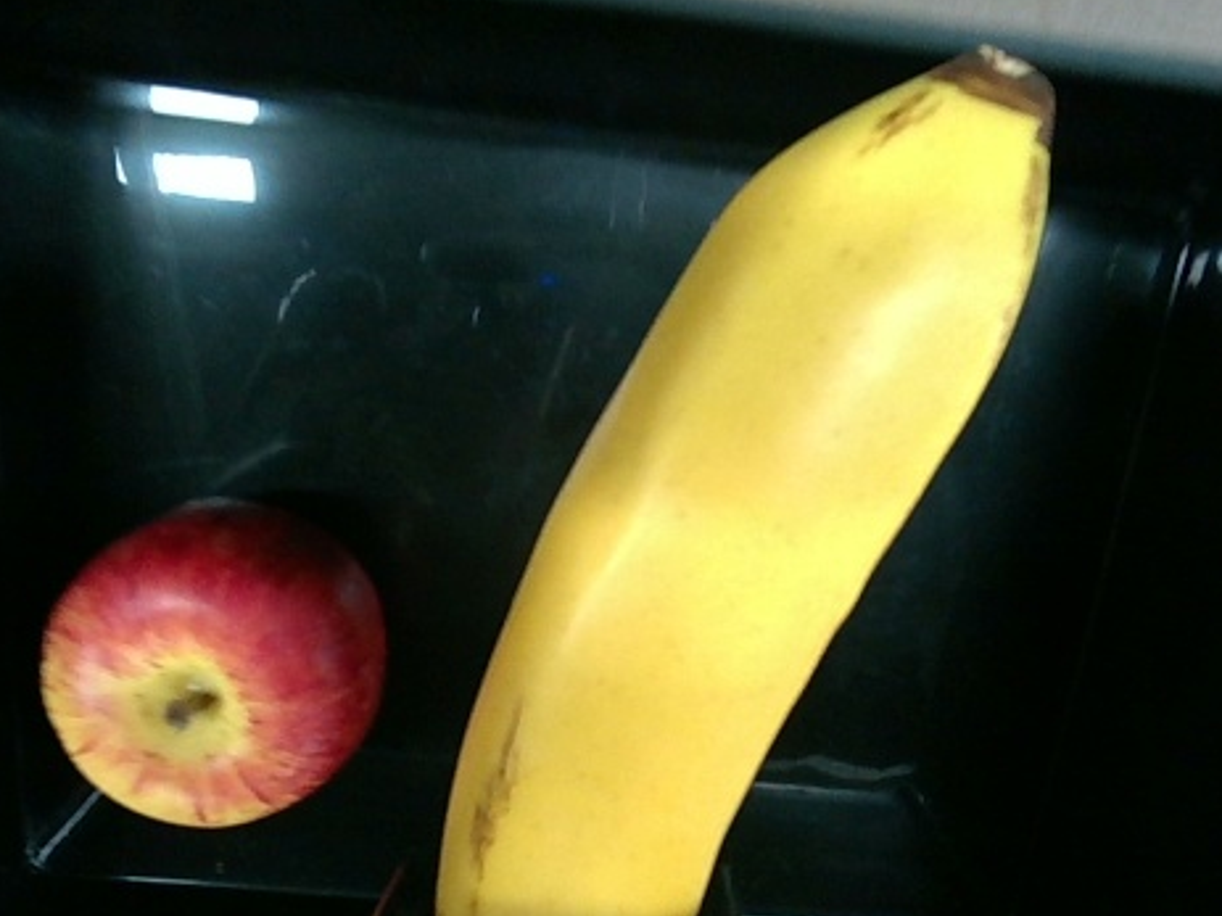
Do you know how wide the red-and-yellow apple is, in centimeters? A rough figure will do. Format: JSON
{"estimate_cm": 7}
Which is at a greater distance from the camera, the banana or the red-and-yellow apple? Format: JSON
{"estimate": "red-and-yellow apple"}
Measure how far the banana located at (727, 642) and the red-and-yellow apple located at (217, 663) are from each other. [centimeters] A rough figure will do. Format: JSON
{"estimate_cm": 14}
